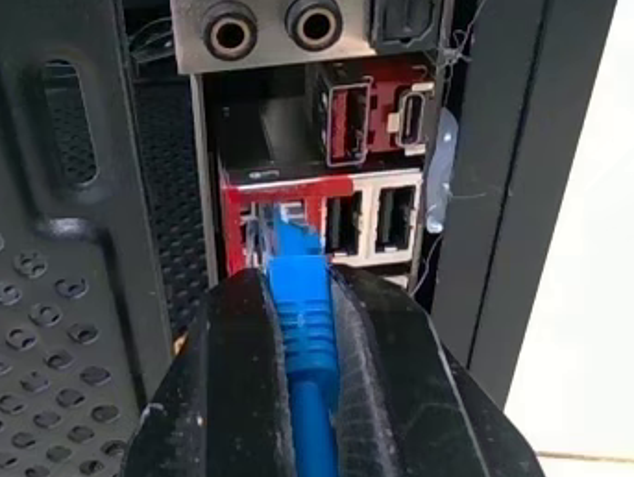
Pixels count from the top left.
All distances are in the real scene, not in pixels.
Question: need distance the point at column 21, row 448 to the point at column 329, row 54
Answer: 9.0 centimetres.

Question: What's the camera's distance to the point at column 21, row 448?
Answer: 13.0 centimetres.

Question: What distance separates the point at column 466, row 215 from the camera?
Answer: 11.7 centimetres.

